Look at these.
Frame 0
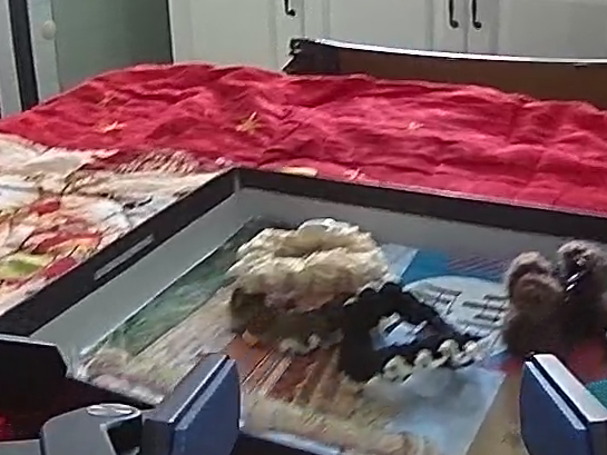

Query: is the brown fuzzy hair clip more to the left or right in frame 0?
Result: right
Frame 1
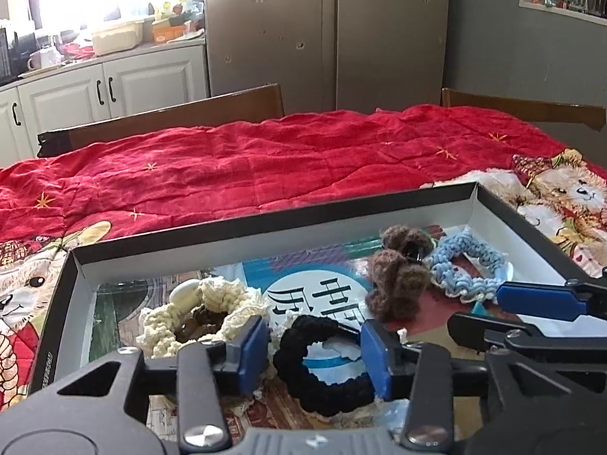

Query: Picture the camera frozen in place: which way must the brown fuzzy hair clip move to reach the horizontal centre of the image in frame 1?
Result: left
